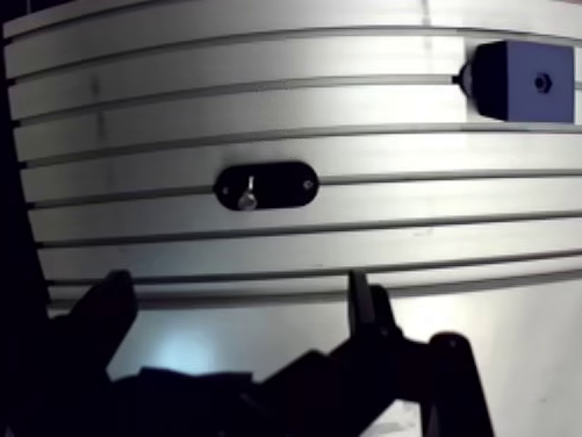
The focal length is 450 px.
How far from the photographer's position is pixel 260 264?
1.574 ft

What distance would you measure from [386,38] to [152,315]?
393mm

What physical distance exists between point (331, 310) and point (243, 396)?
1.309 feet

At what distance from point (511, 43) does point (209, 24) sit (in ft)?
0.938

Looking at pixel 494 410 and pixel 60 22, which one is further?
pixel 494 410

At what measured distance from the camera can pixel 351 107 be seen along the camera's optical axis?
42.8cm

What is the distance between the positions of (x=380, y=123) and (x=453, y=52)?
10.7 cm

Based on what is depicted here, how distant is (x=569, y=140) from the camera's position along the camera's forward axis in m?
0.424

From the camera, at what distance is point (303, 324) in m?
0.486

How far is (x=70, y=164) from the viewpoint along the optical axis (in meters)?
0.455

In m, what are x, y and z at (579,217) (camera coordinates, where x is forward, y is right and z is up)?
(0.450, 0.342, 0.003)

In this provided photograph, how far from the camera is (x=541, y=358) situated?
497 mm

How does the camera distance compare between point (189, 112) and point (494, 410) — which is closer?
point (189, 112)

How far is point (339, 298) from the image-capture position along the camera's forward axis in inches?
18.91

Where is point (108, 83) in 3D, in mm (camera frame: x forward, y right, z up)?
(427, -194, 143)

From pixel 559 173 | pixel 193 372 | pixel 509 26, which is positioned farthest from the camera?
pixel 193 372

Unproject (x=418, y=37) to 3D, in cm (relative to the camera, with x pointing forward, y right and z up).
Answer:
(40.3, 12.4, 18.0)

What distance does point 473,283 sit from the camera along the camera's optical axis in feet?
1.569

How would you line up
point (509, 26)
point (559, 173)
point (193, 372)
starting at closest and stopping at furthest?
point (509, 26) < point (559, 173) < point (193, 372)

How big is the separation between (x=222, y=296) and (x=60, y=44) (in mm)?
339

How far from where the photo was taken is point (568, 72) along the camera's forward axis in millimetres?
337

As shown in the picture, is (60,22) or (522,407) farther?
(522,407)

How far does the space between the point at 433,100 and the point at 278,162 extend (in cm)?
17.0
